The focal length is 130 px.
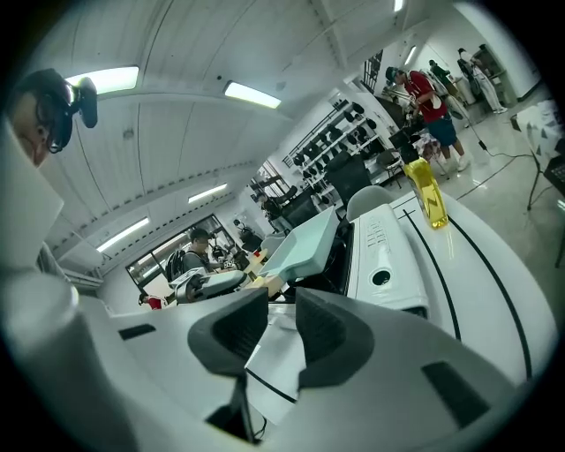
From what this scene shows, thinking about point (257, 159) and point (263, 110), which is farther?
point (257, 159)

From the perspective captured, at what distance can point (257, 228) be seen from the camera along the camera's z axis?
4.197 metres

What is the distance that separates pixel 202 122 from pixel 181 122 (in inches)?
13.96

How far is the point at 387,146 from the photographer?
2145mm

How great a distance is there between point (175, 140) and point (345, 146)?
3.004 m

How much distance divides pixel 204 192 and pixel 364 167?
3.232m

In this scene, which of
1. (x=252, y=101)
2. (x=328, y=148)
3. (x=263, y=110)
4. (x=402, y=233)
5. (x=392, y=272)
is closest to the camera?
(x=392, y=272)

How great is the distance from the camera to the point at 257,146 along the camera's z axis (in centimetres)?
343.9

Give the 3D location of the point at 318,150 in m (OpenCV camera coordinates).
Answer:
(0.778, -1.602, 2.625)

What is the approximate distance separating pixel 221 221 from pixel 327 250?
13.825 feet

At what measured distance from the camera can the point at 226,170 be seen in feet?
11.014

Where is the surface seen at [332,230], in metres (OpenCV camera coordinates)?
(0.099, 0.012, 0.254)

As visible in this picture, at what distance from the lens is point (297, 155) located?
2905mm

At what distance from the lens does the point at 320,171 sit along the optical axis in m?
2.790

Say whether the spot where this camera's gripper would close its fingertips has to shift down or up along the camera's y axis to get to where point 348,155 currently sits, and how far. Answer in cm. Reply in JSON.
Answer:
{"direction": "up", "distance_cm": 83.5}

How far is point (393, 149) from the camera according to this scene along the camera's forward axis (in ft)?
5.911

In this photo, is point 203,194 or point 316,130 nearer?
point 203,194

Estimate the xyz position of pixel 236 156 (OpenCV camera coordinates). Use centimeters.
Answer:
(-119.9, -176.8, 316.3)

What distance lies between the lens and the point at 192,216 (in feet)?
12.075

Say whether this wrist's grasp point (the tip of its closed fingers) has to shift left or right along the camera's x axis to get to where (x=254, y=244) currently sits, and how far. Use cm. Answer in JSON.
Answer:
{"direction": "left", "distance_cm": 57.0}

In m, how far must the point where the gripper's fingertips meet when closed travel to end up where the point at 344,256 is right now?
0.170

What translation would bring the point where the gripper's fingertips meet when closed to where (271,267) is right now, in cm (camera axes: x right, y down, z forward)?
(-1.9, 4.9, 20.5)

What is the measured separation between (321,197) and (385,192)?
7.977 ft

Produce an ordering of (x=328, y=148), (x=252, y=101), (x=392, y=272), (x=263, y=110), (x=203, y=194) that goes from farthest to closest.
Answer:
1. (x=203, y=194)
2. (x=328, y=148)
3. (x=263, y=110)
4. (x=252, y=101)
5. (x=392, y=272)

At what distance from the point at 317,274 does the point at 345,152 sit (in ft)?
5.272

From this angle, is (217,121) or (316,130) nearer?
(217,121)

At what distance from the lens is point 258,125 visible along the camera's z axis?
257.3 cm
